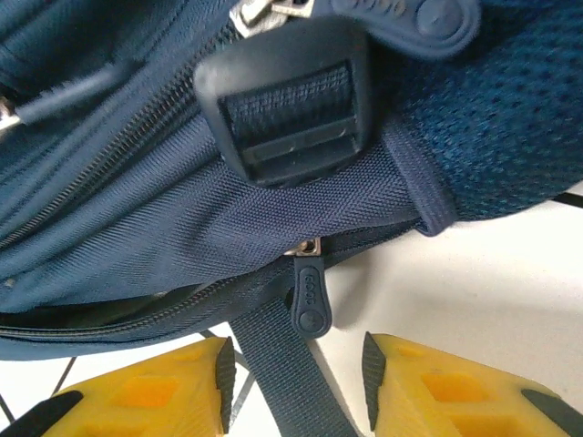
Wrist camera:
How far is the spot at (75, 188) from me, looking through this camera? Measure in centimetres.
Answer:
It's about 9.1 centimetres away.
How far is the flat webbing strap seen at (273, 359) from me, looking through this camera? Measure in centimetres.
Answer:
It's about 13.5 centimetres away.
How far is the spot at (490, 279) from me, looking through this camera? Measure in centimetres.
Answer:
It's about 11.5 centimetres away.
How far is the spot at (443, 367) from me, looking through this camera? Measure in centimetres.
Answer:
It's about 7.1 centimetres away.
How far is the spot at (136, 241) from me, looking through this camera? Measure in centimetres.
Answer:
It's about 9.8 centimetres away.
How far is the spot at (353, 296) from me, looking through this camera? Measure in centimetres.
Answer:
It's about 13.3 centimetres away.
